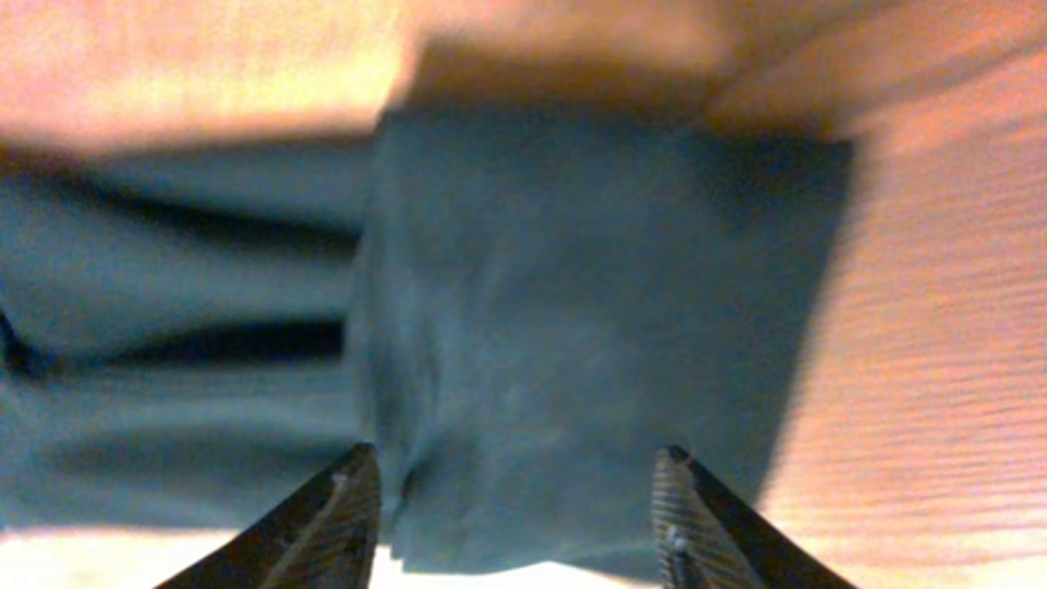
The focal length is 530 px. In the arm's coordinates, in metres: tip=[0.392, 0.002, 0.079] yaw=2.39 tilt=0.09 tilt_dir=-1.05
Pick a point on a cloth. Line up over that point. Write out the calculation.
Cloth: at (496, 292)
Spot straight below the gripper: (544, 294)
Offset right in the image ≈ -0.016 m
Offset up in the image ≈ 0.001 m
Image right, in the arm's axes = (cos(yaw), sin(yaw)) = (cos(2.39), sin(2.39)) = (-0.731, 0.683)
Image up, in the arm's axes = (-sin(yaw), cos(yaw)) = (-0.683, -0.731)
Move = offset right × image right + offset up × image up = -0.016 × (-0.731, 0.683) + 0.001 × (-0.683, -0.731) = (0.011, -0.012) m
Target = tip + move = (0.392, 0.002) + (0.011, -0.012) = (0.403, -0.010) m
Length of the move = √(0.011² + (-0.012)²) = 0.016 m
Lined up before the move (within 0.02 m)? 0.016 < 0.02, so yes
